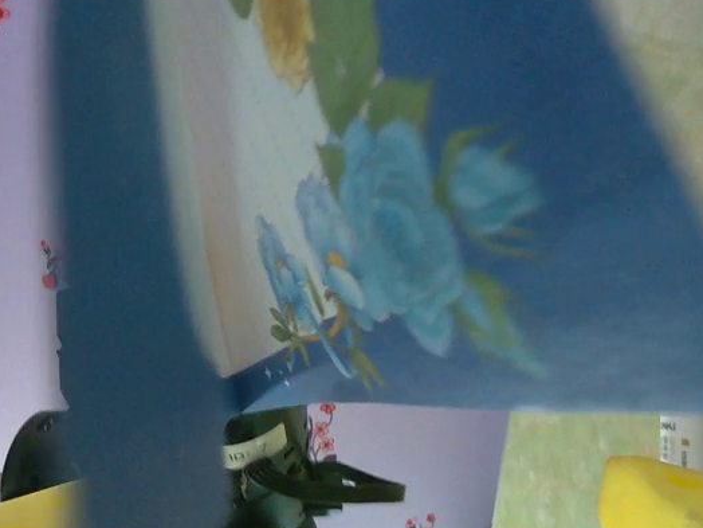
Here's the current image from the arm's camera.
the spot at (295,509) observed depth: 22.4 centimeters
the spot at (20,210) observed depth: 65.9 centimeters
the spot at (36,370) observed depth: 65.7 centimeters
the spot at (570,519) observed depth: 43.0 centimeters
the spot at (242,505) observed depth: 20.7 centimeters
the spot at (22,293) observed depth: 65.8 centimeters
